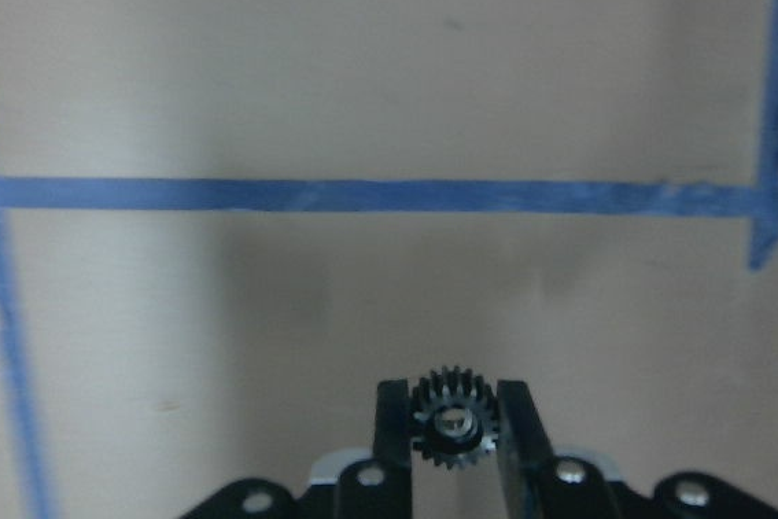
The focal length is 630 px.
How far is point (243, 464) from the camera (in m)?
0.235
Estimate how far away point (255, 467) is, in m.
0.235
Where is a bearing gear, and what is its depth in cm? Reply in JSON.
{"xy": [456, 426], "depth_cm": 14.6}
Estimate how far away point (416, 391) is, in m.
0.150
